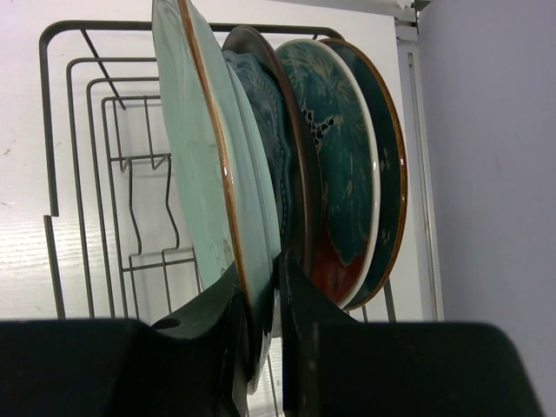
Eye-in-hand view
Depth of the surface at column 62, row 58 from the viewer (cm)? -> 34.9 cm
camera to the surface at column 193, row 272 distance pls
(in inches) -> 14.2 in
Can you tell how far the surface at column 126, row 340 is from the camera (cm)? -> 3.4 cm
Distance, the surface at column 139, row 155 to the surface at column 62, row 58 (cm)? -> 12.6 cm
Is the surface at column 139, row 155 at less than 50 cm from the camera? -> yep
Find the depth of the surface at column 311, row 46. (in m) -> 0.234 m
